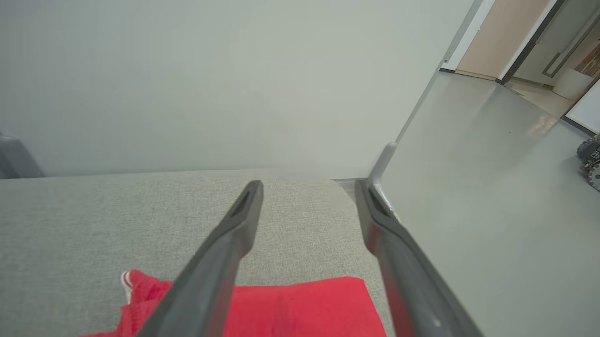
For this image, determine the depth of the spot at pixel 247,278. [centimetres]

21.6

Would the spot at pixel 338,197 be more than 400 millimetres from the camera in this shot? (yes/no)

No

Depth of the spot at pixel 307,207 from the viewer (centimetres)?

30.4

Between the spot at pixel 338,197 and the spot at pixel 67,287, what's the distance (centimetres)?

29.7

